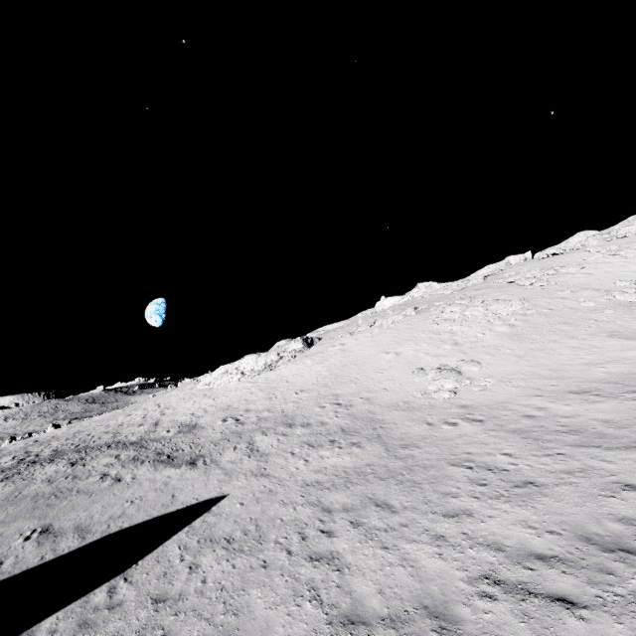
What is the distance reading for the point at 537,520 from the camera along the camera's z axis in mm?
8281

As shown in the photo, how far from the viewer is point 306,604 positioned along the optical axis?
7.40 m

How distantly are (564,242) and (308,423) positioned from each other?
182 feet

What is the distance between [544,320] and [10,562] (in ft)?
105

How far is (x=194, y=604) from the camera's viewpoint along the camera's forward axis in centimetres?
802

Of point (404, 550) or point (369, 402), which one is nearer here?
point (404, 550)

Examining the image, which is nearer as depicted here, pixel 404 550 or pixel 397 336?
pixel 404 550

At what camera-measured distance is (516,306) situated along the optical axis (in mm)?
27641

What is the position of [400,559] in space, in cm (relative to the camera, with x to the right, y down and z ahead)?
(211, 616, 810)

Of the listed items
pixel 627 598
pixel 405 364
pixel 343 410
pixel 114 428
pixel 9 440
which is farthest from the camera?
pixel 9 440

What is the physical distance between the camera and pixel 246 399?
2791 cm

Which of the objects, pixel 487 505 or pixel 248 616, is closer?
pixel 248 616

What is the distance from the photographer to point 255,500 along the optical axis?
12.5 m

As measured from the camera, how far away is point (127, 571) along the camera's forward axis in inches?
382

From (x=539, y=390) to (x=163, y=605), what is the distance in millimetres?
17780

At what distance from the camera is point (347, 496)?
1155 centimetres

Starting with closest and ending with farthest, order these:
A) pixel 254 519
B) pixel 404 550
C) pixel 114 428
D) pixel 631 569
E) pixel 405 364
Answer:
pixel 631 569, pixel 404 550, pixel 254 519, pixel 405 364, pixel 114 428

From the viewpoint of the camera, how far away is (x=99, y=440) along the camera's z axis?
25.9m

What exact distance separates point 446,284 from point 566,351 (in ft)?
93.2

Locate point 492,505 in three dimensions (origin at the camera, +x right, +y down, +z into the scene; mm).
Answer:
(5077, 5453, 9258)

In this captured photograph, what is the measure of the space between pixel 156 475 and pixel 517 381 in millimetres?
20164

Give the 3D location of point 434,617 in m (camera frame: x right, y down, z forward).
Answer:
(2.36, 6.06, 6.43)

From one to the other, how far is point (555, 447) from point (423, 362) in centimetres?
1290
